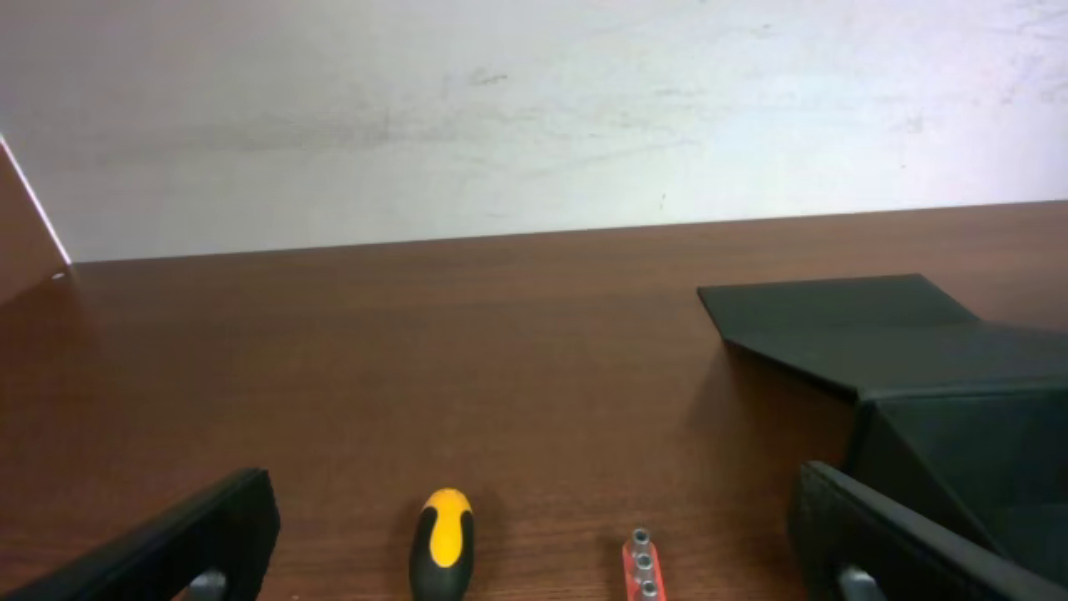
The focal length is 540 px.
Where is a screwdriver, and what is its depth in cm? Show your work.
Location: (443, 548)
Edge pixels: (413, 544), (473, 544)
Apparent size = 473 − 413 = 60 px
Real size ≈ 2.7 cm
Depth = focal length × real size / apparent size = 540 × 2.7 / 60 = 24.3 cm
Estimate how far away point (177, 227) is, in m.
0.598
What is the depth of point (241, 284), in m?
0.548
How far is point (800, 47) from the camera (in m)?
0.535
